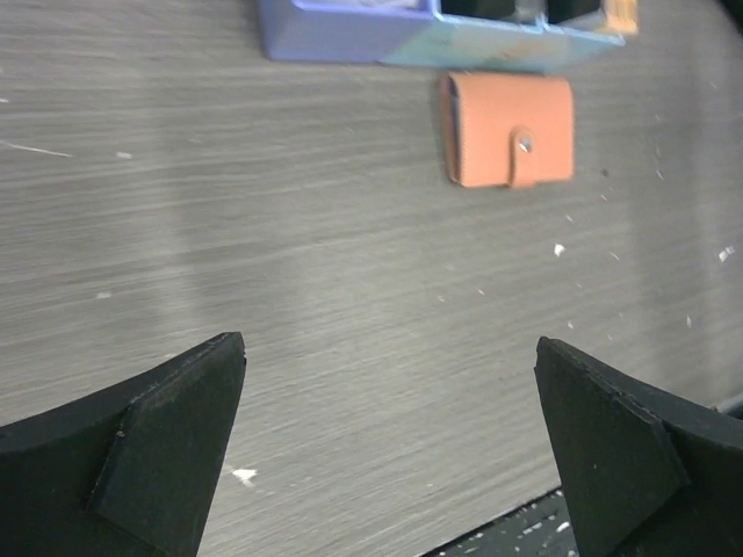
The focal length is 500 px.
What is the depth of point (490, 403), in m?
0.374
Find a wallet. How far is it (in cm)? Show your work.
Pixel: (507, 113)
Endpoints: (507, 74), (507, 186)
Span in the image = 186 - 74 = 112 px
True span ≈ 7.7 cm
Distance = focal length × true span / span in the image = 500 × 7.7 / 112 = 34.4 cm
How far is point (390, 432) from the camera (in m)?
0.336
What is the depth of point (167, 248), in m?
0.270
